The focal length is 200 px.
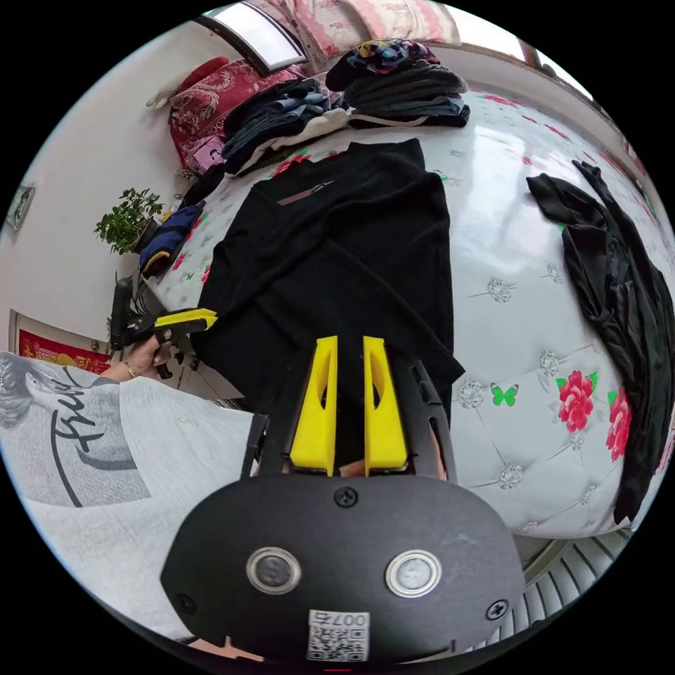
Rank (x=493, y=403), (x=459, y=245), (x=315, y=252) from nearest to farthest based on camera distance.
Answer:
(x=493, y=403) → (x=459, y=245) → (x=315, y=252)

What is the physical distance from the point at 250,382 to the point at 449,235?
429 millimetres

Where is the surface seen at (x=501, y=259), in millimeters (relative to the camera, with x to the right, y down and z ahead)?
(253, -132, 225)

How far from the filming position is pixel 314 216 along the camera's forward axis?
0.34 metres

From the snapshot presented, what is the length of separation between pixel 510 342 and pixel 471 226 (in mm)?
202

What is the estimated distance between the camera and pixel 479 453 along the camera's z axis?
0.611 feet

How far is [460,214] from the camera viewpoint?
263 millimetres

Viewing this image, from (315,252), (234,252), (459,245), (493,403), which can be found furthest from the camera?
(234,252)

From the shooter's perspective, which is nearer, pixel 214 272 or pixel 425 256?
pixel 425 256

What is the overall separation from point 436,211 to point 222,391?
1910 mm

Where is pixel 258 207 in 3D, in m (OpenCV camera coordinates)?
(-0.228, -0.389, 0.455)

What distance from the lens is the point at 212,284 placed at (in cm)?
44.0

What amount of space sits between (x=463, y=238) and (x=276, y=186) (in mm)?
535

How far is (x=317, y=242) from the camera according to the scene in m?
0.33

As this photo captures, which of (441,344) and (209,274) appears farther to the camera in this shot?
(209,274)

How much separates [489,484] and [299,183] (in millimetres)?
737

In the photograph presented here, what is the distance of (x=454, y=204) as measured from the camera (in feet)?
0.89

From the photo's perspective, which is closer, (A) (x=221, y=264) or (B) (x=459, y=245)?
(B) (x=459, y=245)

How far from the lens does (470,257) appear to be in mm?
244

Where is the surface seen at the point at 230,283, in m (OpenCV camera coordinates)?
(-0.253, -0.144, 0.408)

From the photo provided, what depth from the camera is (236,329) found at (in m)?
0.37

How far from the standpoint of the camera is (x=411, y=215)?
0.923 ft

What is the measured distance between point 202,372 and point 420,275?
2162mm
